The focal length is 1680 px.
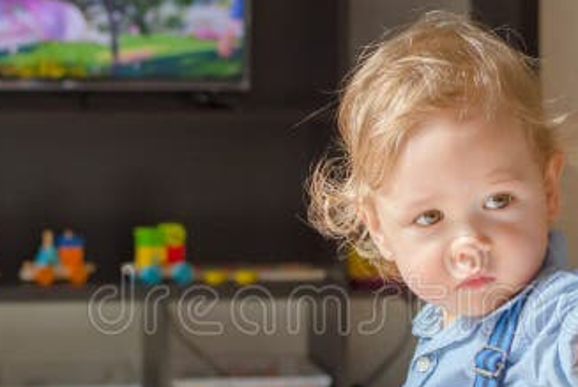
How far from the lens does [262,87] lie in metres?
3.57

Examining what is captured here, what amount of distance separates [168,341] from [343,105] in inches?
70.4

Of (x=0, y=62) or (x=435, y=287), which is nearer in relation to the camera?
(x=435, y=287)

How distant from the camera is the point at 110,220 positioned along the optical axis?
11.6 ft

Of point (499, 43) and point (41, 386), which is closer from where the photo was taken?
point (499, 43)

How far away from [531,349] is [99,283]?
77.8 inches

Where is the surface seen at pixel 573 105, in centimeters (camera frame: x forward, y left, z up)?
(359, -61, 19)

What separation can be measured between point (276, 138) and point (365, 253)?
1855mm

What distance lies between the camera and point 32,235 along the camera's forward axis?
11.5ft

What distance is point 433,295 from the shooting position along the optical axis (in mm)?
1485

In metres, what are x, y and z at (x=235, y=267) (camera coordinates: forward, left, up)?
(3.28, 0.10, -0.15)

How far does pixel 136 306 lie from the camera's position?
341 cm

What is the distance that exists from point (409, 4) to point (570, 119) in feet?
6.77

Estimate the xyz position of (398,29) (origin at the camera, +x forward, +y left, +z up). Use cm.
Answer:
(345, -22, 34)

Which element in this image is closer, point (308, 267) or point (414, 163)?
point (414, 163)

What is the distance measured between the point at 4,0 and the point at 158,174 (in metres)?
0.49

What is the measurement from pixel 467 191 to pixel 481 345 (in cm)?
14

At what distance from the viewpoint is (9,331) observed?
3.52 m

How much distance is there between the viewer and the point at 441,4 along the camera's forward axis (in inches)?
140

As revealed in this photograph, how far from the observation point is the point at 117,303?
342 centimetres

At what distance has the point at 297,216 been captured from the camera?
331 cm
